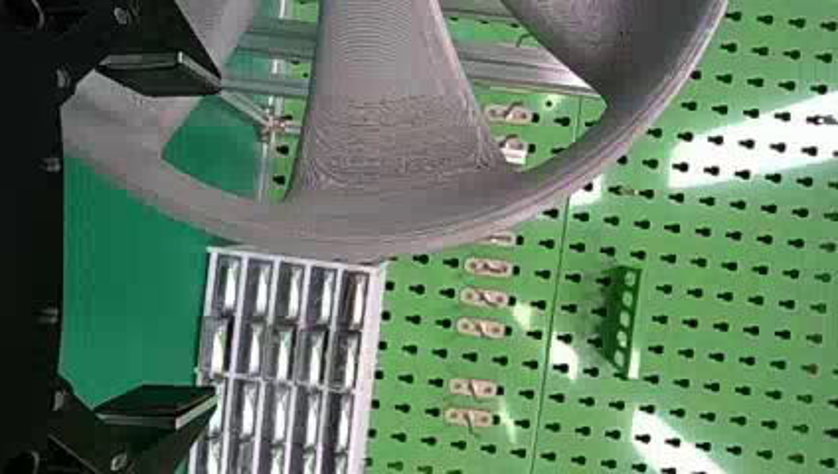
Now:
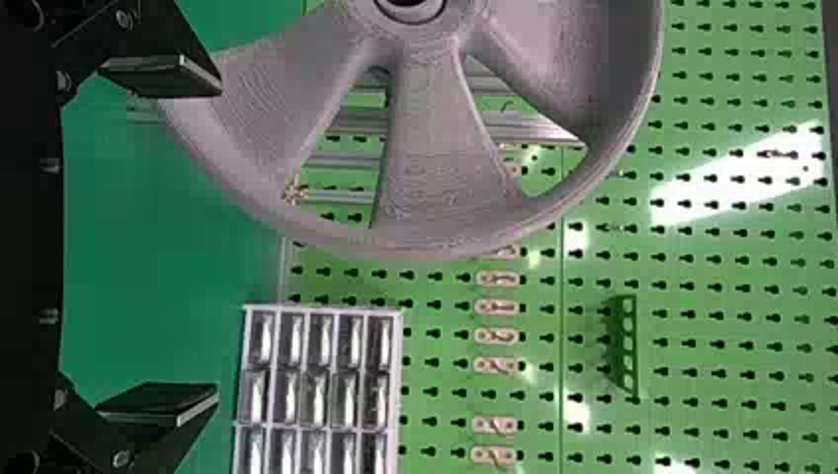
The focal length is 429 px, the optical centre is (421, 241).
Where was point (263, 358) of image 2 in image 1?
[227, 306]
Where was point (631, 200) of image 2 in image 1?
[652, 162]
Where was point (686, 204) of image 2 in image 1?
[714, 171]
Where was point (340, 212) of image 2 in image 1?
hidden
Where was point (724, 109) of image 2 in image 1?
[778, 62]
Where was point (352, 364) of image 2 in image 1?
[322, 320]
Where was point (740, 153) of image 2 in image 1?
[786, 116]
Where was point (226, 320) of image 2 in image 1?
[189, 260]
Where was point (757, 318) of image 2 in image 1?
[769, 303]
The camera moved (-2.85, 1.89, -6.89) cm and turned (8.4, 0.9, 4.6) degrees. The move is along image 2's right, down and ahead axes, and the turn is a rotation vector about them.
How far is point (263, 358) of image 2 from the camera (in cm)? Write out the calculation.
Same point in image 1: (227, 306)
Lens distortion: small
Corrected for the turn = (227, 306) rotated by (-8.4, -0.9, -4.6) degrees = (220, 390)
Parallax in x = 220 - 263 = -43 px
Pixels from centre = 220 - 421 = -201 px
Depth = (focal length × move right - pixels from centre × move ahead) / parallax = (429 × (-2.85) - (-201) × (-6.89)) / (-43) = (-1222.65 - 1384.89) / (-43) = -2607.54 / (-43) = 60.6 cm
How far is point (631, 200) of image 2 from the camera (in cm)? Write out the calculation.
Same point in image 1: (652, 162)
Lens distortion: small
Corrected for the turn = (652, 162) rotated by (-8.4, -0.9, -4.6) degrees = (635, 209)
Parallax in y = 209 - 200 = 9 px, too small to triangulate
Estimated depth ≈ 78.0 cm
